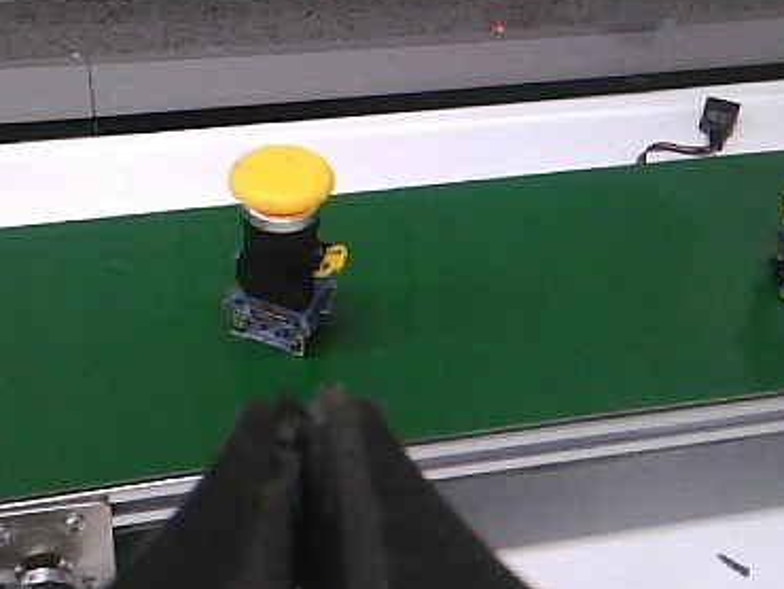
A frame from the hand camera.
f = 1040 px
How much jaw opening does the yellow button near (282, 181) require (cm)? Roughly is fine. 4 centimeters
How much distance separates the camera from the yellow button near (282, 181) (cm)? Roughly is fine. 37 centimeters
